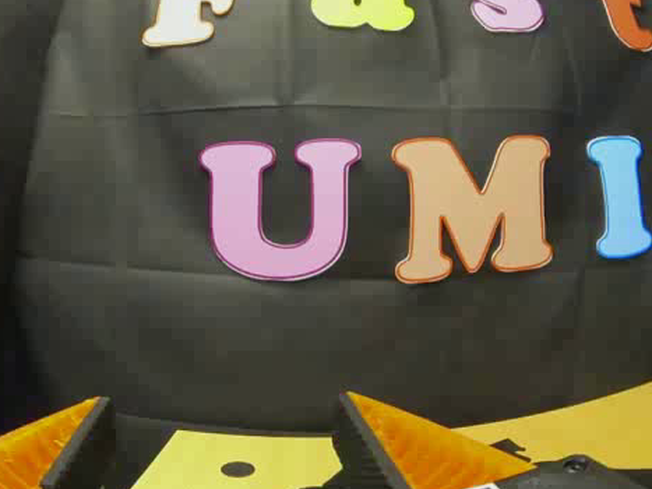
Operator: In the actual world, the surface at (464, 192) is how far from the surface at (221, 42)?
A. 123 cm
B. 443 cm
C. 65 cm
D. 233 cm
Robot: C
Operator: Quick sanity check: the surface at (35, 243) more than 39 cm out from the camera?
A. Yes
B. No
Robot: A
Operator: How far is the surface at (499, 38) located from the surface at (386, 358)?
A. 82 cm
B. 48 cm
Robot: A
